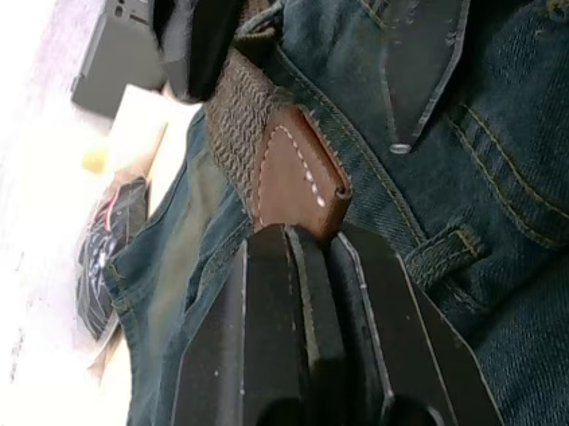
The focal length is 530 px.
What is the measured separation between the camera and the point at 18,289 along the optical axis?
2.037 ft

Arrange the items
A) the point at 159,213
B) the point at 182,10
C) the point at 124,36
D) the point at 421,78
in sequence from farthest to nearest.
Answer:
the point at 124,36, the point at 159,213, the point at 421,78, the point at 182,10

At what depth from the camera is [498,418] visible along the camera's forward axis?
5.9 centimetres

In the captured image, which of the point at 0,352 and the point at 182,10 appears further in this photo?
the point at 0,352

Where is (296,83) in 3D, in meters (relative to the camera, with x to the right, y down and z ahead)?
(0.005, -0.062, 0.261)

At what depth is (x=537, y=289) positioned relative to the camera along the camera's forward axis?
0.431 ft

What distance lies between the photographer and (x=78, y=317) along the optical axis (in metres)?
0.63

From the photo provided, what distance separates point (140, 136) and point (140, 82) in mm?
110

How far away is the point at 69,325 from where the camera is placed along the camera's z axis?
2.042ft

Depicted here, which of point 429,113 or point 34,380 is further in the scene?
point 34,380

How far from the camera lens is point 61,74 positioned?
0.81 m

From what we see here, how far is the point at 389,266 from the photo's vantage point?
0.240ft

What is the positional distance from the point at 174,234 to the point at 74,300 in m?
0.25

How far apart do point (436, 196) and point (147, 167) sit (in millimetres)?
603

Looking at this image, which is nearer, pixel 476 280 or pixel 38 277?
pixel 476 280

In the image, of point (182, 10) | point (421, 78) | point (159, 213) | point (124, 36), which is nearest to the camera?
point (182, 10)

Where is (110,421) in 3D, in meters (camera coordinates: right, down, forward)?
(-0.185, 0.222, 0.555)

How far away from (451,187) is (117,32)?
0.66m

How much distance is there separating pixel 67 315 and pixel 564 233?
609 millimetres

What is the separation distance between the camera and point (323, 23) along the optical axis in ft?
0.84

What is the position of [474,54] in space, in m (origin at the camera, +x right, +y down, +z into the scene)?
(0.055, -0.046, 0.158)

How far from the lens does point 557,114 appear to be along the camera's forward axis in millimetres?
130

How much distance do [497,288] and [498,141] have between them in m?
0.04
